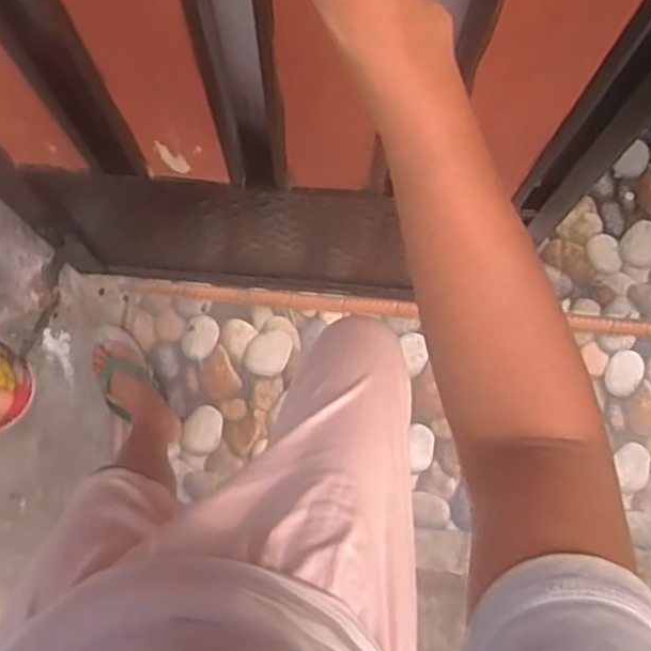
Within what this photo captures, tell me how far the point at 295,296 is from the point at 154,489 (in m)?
0.580

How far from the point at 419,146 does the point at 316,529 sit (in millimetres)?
380

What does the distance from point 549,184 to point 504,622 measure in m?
0.646

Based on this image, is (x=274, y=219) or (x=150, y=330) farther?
(x=150, y=330)

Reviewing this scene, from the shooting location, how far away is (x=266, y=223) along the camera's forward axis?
3.357 feet

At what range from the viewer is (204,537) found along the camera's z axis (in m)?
0.595

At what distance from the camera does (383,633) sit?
590mm

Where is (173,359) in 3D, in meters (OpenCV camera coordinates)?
(-0.290, 0.065, 1.357)

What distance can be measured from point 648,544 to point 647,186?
0.684 m

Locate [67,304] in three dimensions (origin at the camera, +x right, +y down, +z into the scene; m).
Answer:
(-0.508, -0.042, 1.399)

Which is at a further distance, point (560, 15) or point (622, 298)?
point (622, 298)

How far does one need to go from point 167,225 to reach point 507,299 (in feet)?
3.306

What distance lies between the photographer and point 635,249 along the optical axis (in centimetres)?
137.4

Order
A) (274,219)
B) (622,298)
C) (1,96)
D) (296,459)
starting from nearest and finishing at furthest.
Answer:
(296,459) < (1,96) < (274,219) < (622,298)

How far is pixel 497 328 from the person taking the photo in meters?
0.322

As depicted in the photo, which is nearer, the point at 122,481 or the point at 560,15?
the point at 560,15

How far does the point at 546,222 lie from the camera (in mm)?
964

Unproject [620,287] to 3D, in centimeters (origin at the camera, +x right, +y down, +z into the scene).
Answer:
(55.0, -7.2, 135.9)

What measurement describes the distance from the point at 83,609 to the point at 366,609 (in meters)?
0.230

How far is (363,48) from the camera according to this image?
0.940 feet

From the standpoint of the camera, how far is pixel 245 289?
1345 mm

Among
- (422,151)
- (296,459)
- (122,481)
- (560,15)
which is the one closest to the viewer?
(422,151)

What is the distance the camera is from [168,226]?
125.1 centimetres
